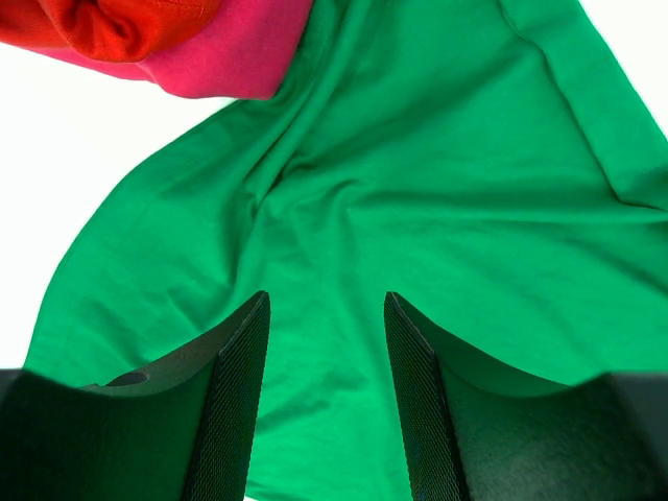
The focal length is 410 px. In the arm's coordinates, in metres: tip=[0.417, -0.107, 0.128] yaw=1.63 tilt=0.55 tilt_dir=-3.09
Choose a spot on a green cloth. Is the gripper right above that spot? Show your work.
Green cloth: pixel (460, 156)
Spot straight below the gripper: (327, 222)
Gap right in the image ≈ 0.080 m
Gap up in the image ≈ 0.041 m
Image right, in the arm's axes = (cos(yaw), sin(yaw)) = (cos(1.63), sin(1.63)) = (-0.059, 0.998)
Image up, in the arm's axes = (-sin(yaw), cos(yaw)) = (-0.998, -0.059)
Move = gap right × image right + gap up × image up = 0.080 × (-0.059, 0.998) + 0.041 × (-0.998, -0.059) = (-0.046, 0.077) m
New position = tip + move = (0.417, -0.107) + (-0.046, 0.077) = (0.371, -0.030) m
Distance to move = √((-0.046)² + 0.077²) = 0.090 m
Lined up (within 0.02 m)? 0.090 ≥ 0.02, so no
